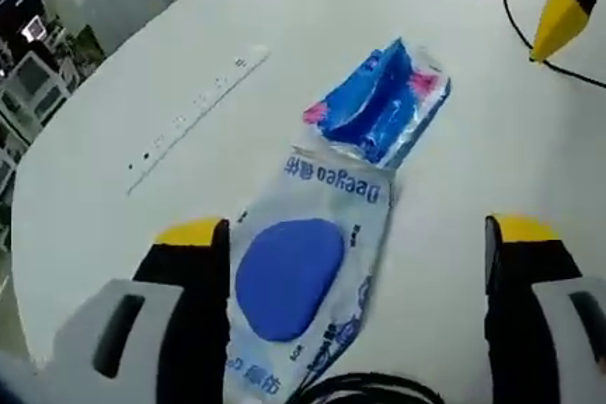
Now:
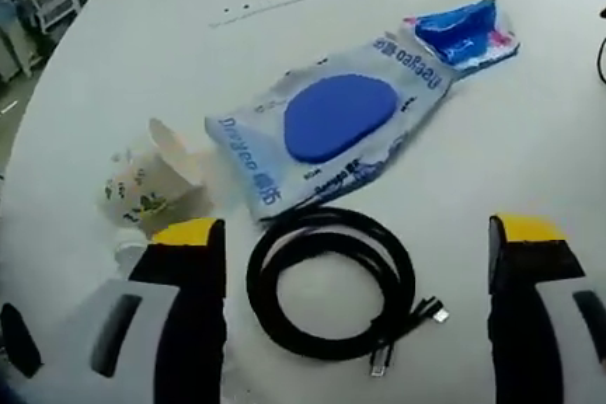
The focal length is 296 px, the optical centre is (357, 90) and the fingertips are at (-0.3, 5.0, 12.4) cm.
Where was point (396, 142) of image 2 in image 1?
[362, 290]
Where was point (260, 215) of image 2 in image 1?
out of view
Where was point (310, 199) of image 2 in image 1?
[308, 377]
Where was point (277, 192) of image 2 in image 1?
[275, 380]
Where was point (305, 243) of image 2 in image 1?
out of view
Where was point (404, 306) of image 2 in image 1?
out of view
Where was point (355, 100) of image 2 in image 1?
[297, 251]
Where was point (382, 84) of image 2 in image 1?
[317, 222]
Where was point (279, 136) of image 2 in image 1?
[245, 324]
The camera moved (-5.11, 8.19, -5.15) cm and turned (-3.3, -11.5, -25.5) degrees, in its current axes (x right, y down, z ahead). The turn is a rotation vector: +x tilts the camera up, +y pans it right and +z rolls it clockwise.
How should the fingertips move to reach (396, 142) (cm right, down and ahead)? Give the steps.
In image 1: (362, 290)
Lens distortion: too large to triangulate
Estimated depth ≈ 23.0 cm
Right of the camera = (x - centre x) · depth / focal length = (396 - 357) · 23.0 / 296 = 3.0 cm
Down from the camera = (y - centre y) · depth / focal length = (142 - 90) · 23.0 / 296 = 4.0 cm
From the fingertips = (right, down, depth) - fingertips = (3.0, 4.0, 23.0) - (-0.3, 5.0, 12.4) = (3.3, -1.0, 10.6) cm
Between the fingers? no
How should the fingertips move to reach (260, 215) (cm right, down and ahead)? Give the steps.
In image 1: out of view, so can't triangulate
Estimated depth ≈ 18.5 cm
Right of the camera ≈ -6.8 cm
Down from the camera ≈ 8.7 cm
From the fingertips = (right, down, depth) - fingertips = (-6.8, 8.7, 18.5) - (-0.3, 5.0, 12.4) = (-6.5, 3.7, 6.1) cm
Between the fingers? no
